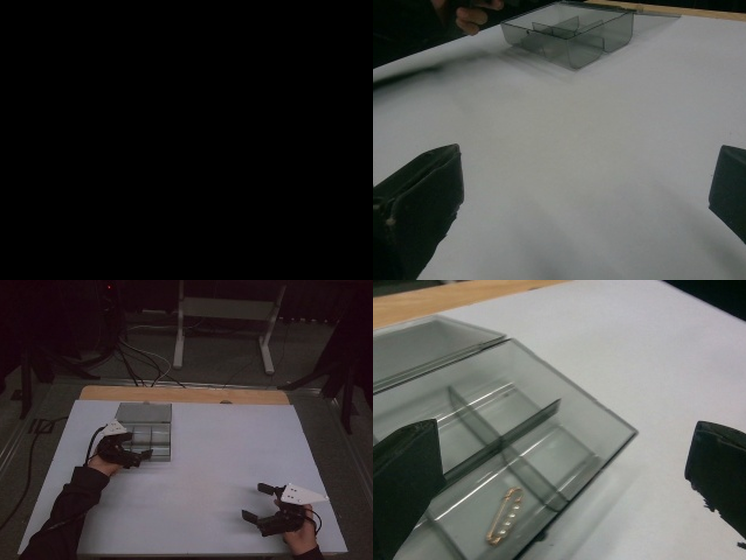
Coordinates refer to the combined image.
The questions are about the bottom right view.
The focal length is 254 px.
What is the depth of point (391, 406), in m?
0.171
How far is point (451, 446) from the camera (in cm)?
17.9
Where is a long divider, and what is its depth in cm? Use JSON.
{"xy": [508, 434], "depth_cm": 18.1}
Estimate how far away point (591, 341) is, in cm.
31.0
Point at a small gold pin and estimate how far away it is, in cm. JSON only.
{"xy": [505, 515], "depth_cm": 15.7}
